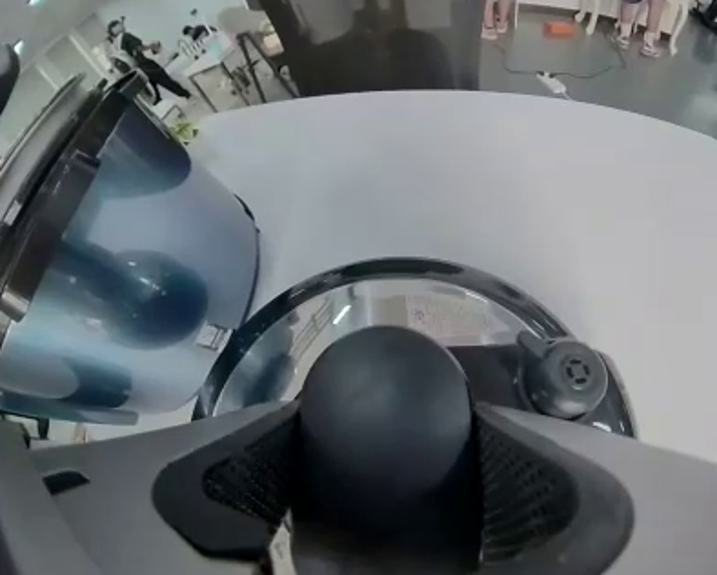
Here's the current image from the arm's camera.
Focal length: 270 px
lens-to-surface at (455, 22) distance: 15 in.
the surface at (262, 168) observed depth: 13 in.
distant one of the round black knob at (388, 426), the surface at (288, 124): The surface at (288, 124).
